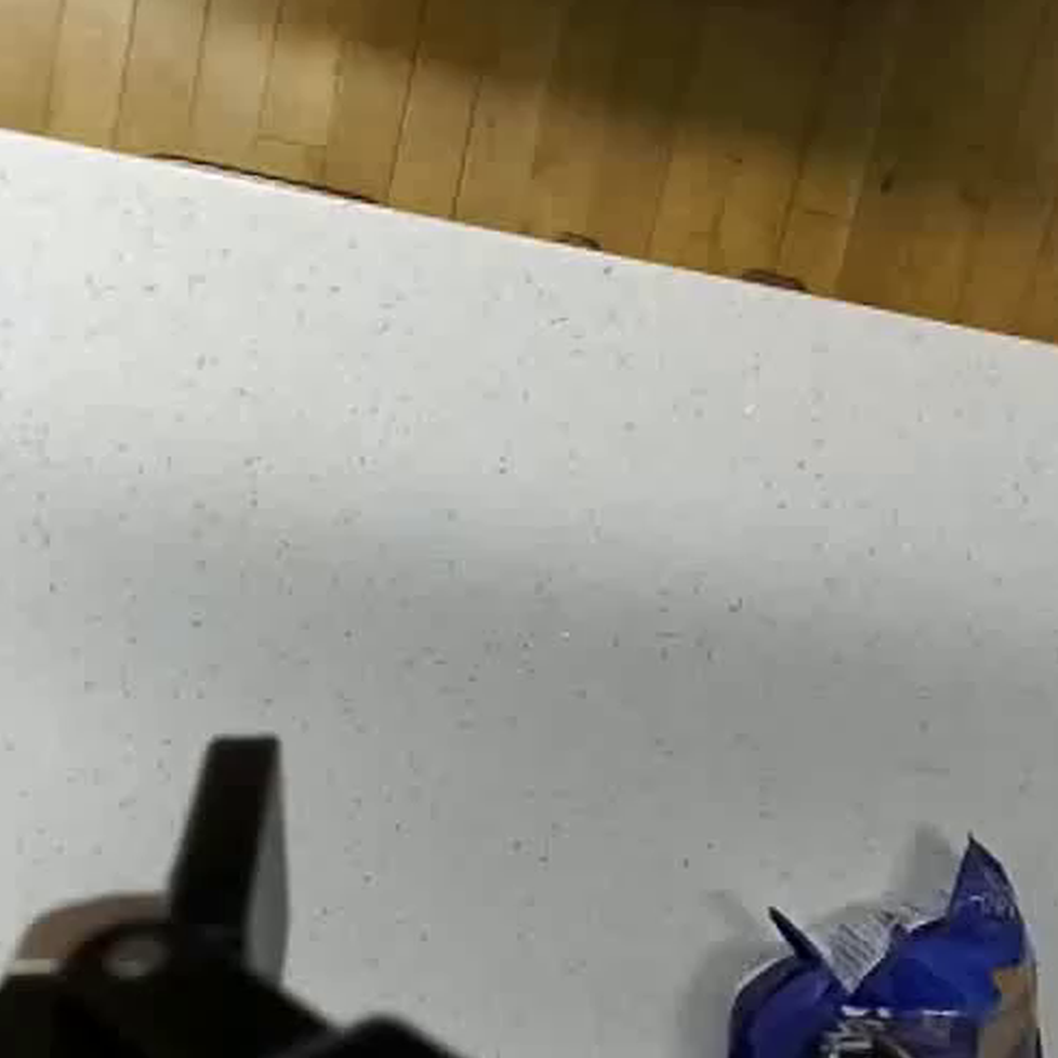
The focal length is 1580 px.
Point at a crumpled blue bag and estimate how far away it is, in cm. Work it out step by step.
Location: (892, 1022)
Edge pixels: (730, 1047), (1031, 951)
Span in pixels = sqrt((1031 - 730)**2 + (1047 - 951)**2) = 316 px
Real span ~ 10.8 cm
Depth = focal length * real span / span in pixels = 1580 * 10.8 / 316 = 54.0 cm
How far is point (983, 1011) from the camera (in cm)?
53.3
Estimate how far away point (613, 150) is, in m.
1.370
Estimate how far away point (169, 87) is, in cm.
132.6
